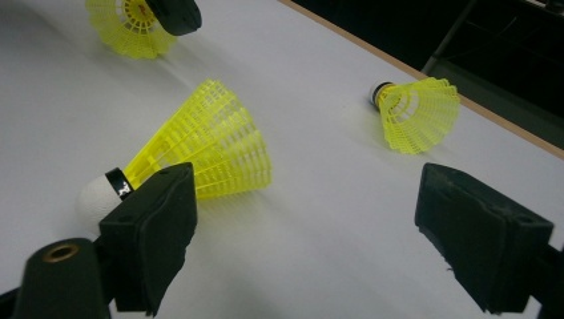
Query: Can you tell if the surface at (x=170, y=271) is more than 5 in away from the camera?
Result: No
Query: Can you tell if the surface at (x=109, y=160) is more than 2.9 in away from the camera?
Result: Yes
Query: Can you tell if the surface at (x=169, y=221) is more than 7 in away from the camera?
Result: No
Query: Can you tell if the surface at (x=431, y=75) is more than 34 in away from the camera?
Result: Yes
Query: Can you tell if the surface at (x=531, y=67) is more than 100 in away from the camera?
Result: No
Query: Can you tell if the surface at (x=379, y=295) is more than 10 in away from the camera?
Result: No
